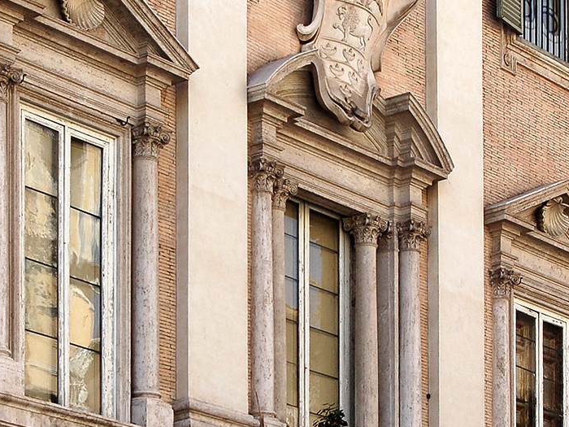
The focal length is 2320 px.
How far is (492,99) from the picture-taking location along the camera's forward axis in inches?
845

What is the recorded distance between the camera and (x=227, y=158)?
18.1 m

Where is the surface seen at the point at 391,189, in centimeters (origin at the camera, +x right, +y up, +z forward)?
(92, 20, 2000)

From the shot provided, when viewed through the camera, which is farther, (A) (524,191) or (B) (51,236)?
(A) (524,191)

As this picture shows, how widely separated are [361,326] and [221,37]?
113 inches

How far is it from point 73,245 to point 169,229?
94 centimetres

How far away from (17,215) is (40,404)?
4.68 feet

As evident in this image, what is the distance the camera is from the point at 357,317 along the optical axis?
19.6 m

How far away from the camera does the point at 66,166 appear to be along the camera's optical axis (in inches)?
667

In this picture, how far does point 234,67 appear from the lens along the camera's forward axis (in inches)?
724

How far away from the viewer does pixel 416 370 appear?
19.6 meters

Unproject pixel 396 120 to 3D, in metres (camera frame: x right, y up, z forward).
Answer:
(0.96, 0.80, 19.95)

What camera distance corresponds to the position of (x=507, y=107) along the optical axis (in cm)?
2165

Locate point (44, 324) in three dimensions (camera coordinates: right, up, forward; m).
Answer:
(-1.72, -0.80, 16.58)

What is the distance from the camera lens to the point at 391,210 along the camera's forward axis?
20.0 meters

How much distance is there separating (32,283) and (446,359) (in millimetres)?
4781

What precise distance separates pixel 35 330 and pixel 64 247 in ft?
2.35

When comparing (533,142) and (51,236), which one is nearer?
(51,236)

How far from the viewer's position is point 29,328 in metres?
16.4

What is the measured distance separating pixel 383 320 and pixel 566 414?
2.93 m

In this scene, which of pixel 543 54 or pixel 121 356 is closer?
pixel 121 356
